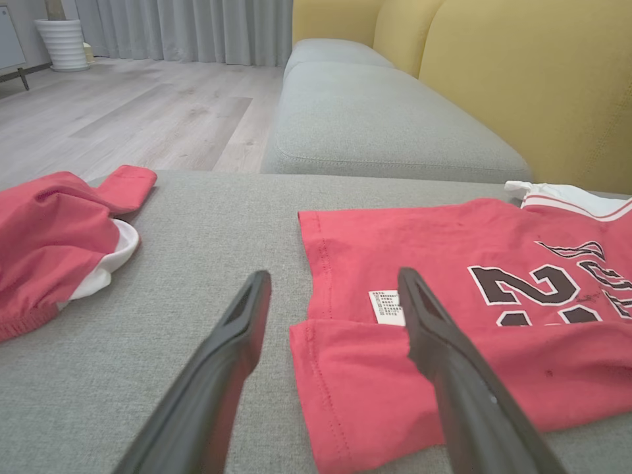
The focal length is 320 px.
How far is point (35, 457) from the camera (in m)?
0.156
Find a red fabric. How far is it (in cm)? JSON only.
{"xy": [3, 261], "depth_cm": 19.9}
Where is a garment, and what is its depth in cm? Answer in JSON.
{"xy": [605, 323], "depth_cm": 20.3}
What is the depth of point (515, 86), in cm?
78.1
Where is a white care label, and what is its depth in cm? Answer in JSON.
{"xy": [383, 298], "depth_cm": 23.3}
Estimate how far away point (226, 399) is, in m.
0.069
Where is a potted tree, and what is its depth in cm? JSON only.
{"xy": [61, 33], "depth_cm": 241.7}
